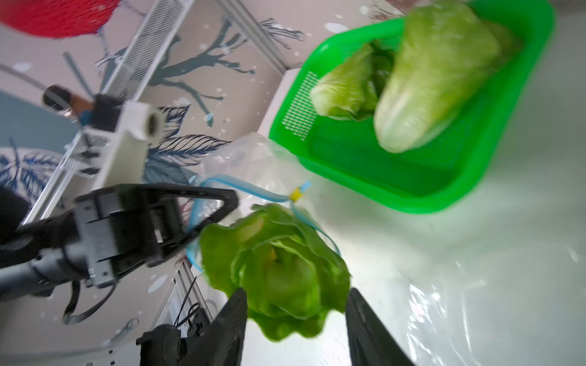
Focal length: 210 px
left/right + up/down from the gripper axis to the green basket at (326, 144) Shift 0.070 m right and 0.050 m down.
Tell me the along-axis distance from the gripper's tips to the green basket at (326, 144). Approx. 0.390 m.
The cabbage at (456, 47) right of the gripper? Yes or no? Yes.
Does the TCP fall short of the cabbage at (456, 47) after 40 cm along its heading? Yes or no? No.
